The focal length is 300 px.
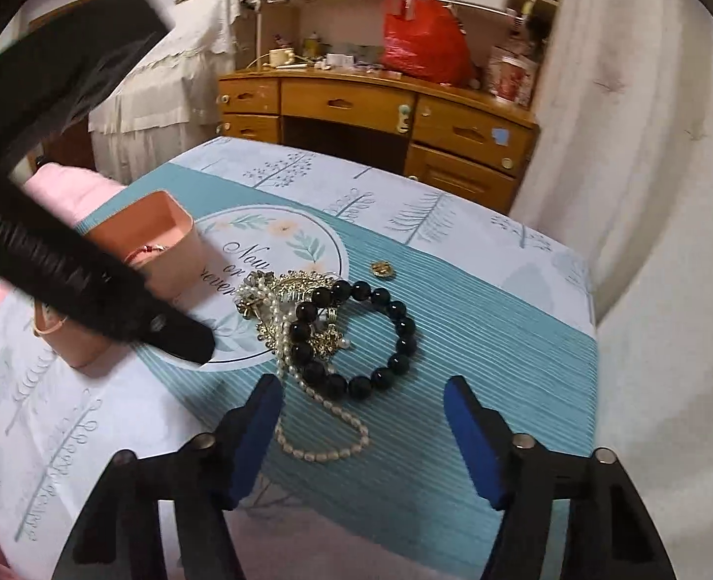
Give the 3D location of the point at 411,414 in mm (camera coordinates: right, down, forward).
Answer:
(39, 87, 196)

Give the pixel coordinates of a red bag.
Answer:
(423, 43)

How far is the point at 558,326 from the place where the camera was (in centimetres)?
26.1

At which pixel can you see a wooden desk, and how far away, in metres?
(349, 102), 0.996 metres

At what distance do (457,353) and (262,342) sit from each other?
6.14 inches

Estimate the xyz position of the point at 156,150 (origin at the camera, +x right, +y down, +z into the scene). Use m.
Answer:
(-1.236, -0.883, 1.424)

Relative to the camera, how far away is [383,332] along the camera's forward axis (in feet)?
0.787

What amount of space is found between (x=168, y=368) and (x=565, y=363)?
0.348 meters

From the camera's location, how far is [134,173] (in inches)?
65.03

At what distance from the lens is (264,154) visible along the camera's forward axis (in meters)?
0.487

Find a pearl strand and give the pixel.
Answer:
(321,456)

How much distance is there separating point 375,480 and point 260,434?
113mm

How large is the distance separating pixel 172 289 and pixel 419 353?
229mm

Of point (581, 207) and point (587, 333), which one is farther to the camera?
point (581, 207)

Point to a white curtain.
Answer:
(645, 215)

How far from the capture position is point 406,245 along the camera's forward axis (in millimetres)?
322

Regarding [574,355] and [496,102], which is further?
[496,102]

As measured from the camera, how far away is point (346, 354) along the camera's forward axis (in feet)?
0.734

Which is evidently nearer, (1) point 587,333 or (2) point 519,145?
(1) point 587,333

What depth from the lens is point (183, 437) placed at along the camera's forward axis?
164mm

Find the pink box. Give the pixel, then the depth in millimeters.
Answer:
(177, 259), 237 millimeters

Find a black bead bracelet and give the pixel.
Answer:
(401, 314)

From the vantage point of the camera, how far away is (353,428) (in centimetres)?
18.6
